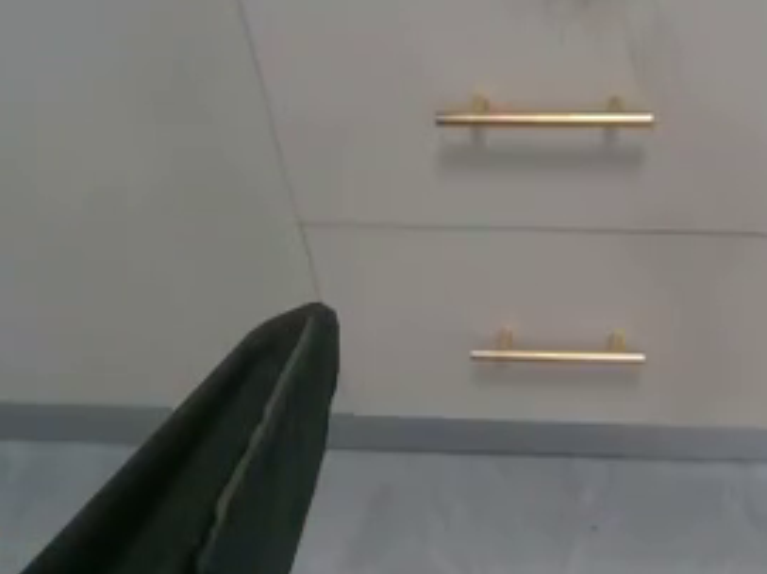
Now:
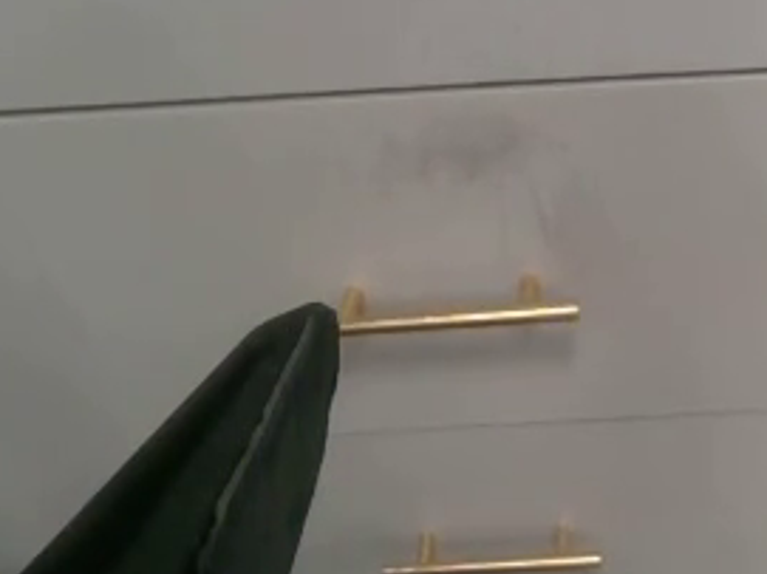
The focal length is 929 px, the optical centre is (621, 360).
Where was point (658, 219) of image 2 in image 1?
[717, 55]
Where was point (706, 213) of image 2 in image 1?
[753, 53]
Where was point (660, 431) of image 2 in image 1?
[703, 249]
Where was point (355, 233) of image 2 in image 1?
[492, 45]
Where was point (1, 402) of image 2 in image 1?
[205, 171]
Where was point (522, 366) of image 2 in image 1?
[601, 176]
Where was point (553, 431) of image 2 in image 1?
[618, 239]
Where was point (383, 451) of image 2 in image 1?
[485, 244]
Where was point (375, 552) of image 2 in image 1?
[463, 344]
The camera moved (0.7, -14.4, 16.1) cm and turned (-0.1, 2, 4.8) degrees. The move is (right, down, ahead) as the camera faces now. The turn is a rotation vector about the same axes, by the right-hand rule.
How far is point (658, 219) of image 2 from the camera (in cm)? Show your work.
Match in image 1: (717, 55)
Lens distortion: small
Without the rotation = (717, 55) rotated by (0.1, -2, -4.8) degrees = (659, 48)
Shift in y = 48 - 219 = -171 px
Pixels from centre = 48 - 360 = -312 px
Depth = (focal length * move down - pixels from centre * move ahead) / shift = (929 * (-14.4) - (-312) * 16.1) / (-171) = (-13377.6 - (-5023.2)) / (-171) = -8354.4 / (-171) = 48.9 cm
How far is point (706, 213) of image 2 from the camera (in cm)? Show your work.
Match in image 1: (753, 53)
Lens distortion: small
Without the rotation = (753, 53) rotated by (0.1, -2, -4.8) degrees = (694, 44)
Shift in y = 44 - 213 = -169 px
Pixels from centre = 44 - 360 = -316 px
Depth = (focal length * move down - pixels from centre * move ahead) / shift = (929 * (-14.4) - (-316) * 16.1) / (-169) = (-13377.6 - (-5087.6)) / (-169) = -8290 / (-169) = 49.1 cm
